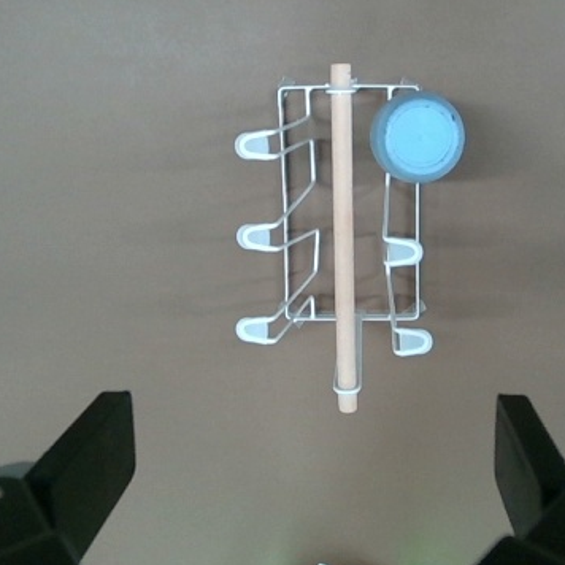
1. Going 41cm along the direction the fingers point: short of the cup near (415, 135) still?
No.
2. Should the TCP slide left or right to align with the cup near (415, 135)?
Right.
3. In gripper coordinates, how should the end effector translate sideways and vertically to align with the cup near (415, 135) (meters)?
Right 0.053m, up 0.083m.
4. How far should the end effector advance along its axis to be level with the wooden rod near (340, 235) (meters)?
0.265m.
